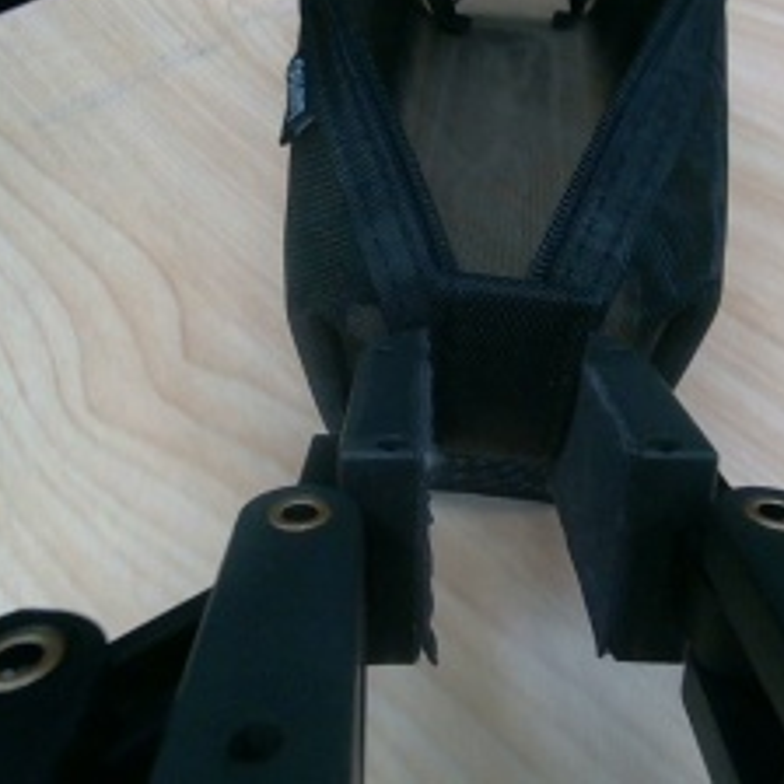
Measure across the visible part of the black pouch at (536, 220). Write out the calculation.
Actual span ≈ 6.4 cm
Opposite edges: (288, 220), (722, 220)
Span in the image = 722 - 288 = 434 px
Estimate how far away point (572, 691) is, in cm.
13.5
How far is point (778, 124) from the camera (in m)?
0.235
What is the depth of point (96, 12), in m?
0.293
